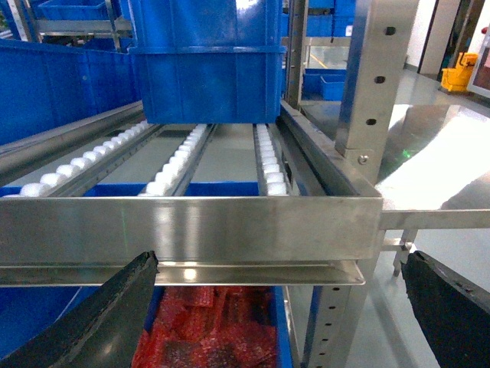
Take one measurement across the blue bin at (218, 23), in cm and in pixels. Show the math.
Actual span ≈ 30.8 cm
Opposite edges: (133, 23), (279, 23)
Apparent span = 279 - 133 = 146 px
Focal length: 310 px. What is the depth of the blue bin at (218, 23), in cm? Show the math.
Depth = focal length · actual span / apparent span = 310 · 30.8 / 146 = 65.4 cm
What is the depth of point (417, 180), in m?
0.578
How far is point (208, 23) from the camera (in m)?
0.647
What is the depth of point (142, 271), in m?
0.088
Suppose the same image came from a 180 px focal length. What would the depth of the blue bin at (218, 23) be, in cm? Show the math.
Depth = focal length · actual span / apparent span = 180 · 30.8 / 146 = 38.0 cm
